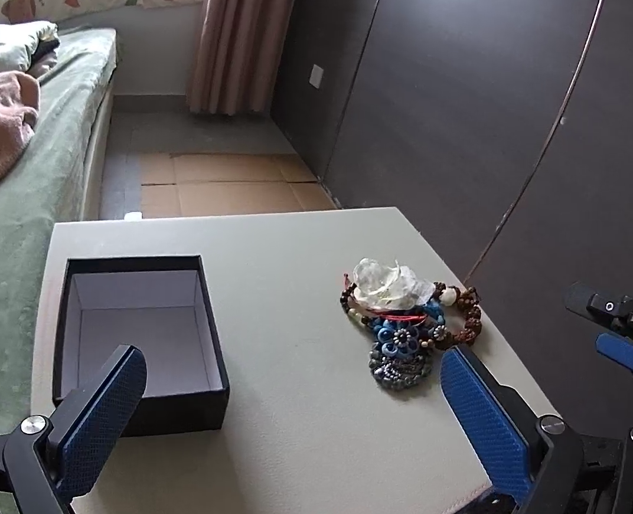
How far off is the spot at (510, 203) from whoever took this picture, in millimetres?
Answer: Looks like 682mm.
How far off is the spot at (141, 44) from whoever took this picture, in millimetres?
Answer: Looks like 1300mm.
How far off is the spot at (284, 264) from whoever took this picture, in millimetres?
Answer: Looks like 362mm.
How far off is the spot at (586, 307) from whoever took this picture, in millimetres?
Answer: Looks like 168mm.
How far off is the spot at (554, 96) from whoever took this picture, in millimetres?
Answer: Looks like 542mm.
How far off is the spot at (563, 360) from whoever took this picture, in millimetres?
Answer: Looks like 577mm.
